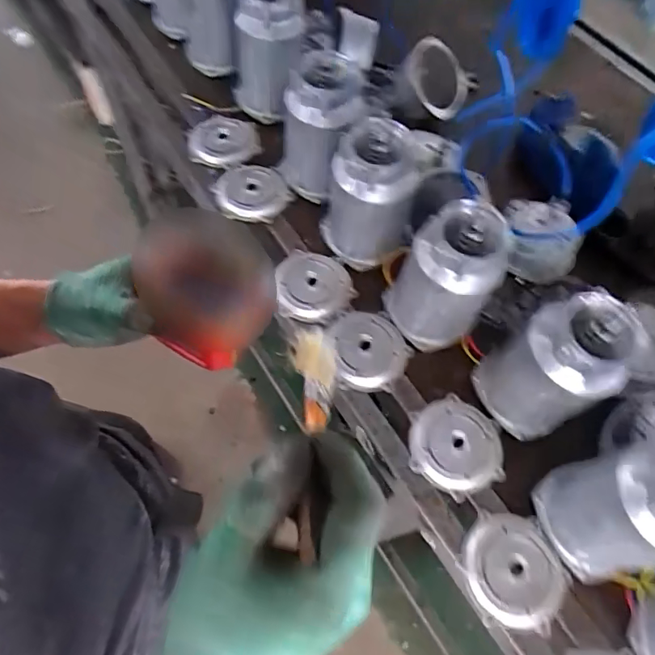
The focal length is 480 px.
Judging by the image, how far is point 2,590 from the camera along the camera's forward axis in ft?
0.713

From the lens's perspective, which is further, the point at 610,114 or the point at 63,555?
the point at 610,114

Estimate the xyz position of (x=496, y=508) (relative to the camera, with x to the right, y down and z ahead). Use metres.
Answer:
(0.227, 0.243, 0.648)

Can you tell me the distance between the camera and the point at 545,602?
0.585 meters

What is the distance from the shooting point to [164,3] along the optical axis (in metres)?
1.052

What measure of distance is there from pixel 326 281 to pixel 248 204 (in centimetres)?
21.5

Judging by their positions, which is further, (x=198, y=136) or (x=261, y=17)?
(x=198, y=136)

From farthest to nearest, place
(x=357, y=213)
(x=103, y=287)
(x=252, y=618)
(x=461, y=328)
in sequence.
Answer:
(x=357, y=213), (x=461, y=328), (x=103, y=287), (x=252, y=618)

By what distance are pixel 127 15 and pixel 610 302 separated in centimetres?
122.8

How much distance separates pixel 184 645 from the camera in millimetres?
215

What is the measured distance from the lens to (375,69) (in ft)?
3.481

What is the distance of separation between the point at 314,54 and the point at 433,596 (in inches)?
53.37

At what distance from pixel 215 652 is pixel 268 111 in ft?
3.054

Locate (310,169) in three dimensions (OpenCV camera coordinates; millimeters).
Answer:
(-29, -279, 852)

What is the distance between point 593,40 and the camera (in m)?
1.202

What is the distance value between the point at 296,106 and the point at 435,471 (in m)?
0.582

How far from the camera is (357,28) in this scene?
3.098 ft

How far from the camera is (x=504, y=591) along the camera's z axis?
1.937ft

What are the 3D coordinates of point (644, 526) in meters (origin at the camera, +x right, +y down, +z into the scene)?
(0.334, 0.210, 0.508)

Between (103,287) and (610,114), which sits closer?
(103,287)

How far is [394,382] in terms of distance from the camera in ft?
2.346

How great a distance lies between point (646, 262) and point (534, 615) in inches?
23.56

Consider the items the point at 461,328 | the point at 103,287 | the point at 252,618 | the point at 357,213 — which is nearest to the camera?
the point at 252,618
